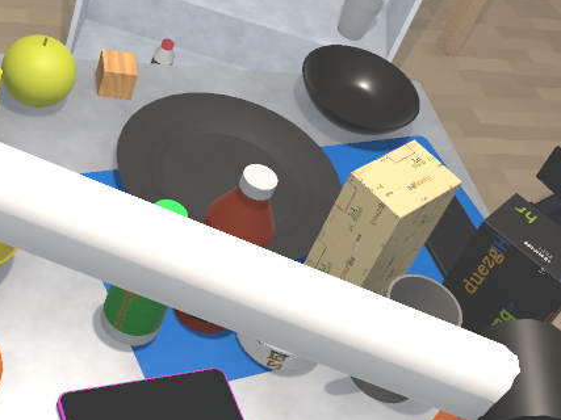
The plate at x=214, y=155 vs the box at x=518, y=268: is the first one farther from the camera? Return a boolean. true
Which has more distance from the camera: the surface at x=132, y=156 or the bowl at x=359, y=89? the bowl at x=359, y=89
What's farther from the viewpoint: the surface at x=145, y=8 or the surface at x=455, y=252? the surface at x=145, y=8
